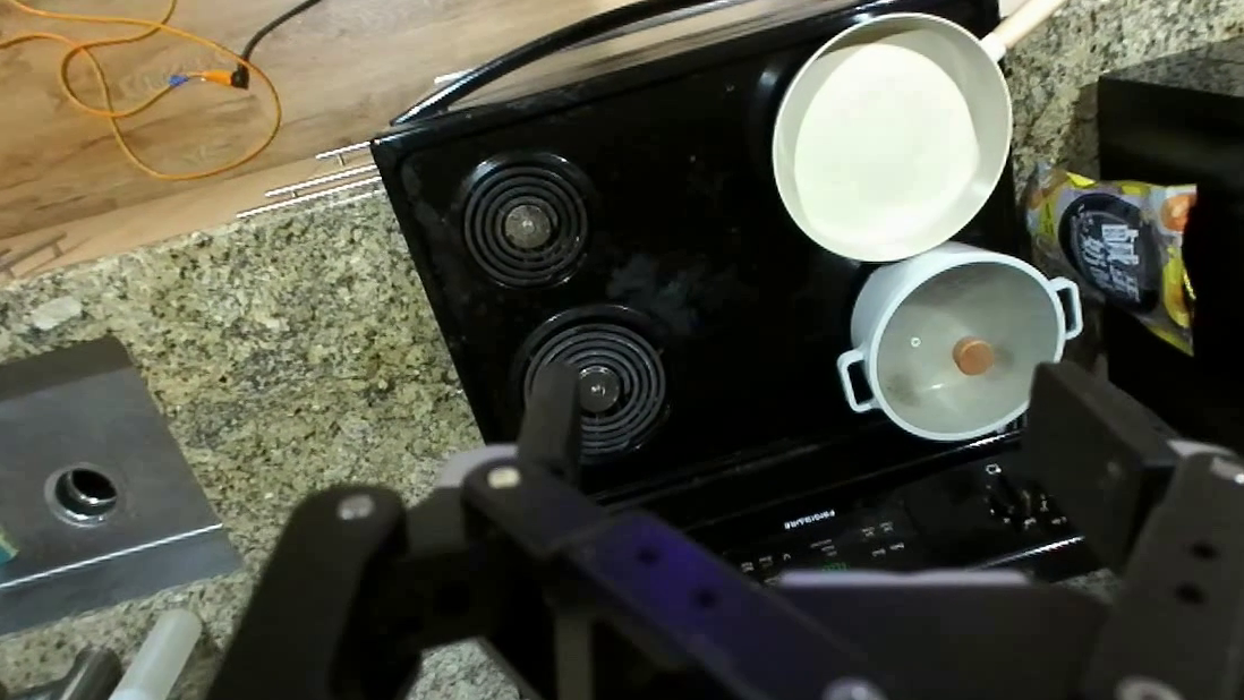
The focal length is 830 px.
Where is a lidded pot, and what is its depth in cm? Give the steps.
Pixel: (922, 363)
Edge pixels: (919, 437), (993, 253)
Span in the image = √((993 − 919)² + (437 − 253)²) = 198 px
Physical span ≈ 24.0 cm
Depth = focal length × physical span / span in the image = 830 × 24.0 / 198 = 100.6 cm
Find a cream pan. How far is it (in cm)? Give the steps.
Pixel: (888, 148)
Edge pixels: (834, 36), (1011, 123)
Span in the image = √((1011 − 834)² + (123 − 36)²) = 197 px
Physical span ≈ 23.3 cm
Depth = focal length × physical span / span in the image = 830 × 23.3 / 197 = 98.2 cm
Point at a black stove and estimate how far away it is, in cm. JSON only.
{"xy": [707, 283], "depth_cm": 105.5}
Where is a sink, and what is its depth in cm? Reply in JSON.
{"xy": [28, 453], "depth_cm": 117.2}
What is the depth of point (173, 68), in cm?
168.2
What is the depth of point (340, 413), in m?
1.11
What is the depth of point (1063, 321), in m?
1.00
